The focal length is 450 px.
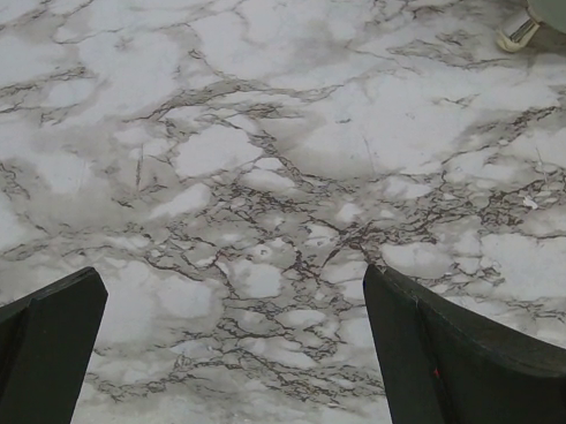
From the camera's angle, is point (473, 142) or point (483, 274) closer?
point (483, 274)

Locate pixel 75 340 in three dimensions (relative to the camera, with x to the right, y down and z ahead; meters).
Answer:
(-0.057, 0.035, 0.120)

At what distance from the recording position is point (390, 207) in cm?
28.3

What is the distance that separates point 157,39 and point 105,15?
0.06 meters

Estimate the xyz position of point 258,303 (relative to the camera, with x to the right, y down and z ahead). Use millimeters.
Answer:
(-14, 51, 253)

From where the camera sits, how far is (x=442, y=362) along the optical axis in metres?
0.09

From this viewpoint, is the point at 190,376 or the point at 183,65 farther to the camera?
the point at 183,65

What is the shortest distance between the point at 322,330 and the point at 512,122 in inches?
7.75

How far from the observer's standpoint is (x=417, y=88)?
1.088ft

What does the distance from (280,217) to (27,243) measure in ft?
0.52

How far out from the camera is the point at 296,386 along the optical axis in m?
0.23

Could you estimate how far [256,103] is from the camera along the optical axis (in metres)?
0.33

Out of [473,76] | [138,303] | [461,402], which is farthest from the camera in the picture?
[473,76]

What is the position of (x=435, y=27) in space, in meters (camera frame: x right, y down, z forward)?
(0.119, -0.145, 0.363)

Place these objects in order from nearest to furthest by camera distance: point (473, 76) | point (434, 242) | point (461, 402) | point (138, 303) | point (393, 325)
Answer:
point (461, 402) < point (393, 325) < point (138, 303) < point (434, 242) < point (473, 76)

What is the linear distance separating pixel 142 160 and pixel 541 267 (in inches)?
9.97

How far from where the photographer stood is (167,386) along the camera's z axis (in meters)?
0.23

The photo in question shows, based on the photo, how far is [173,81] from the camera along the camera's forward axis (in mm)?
335

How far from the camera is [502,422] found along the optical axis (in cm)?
7.1

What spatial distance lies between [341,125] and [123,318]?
18.9cm

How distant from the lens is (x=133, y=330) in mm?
244

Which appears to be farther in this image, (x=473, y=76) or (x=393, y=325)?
(x=473, y=76)

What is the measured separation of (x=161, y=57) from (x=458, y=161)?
0.755 ft
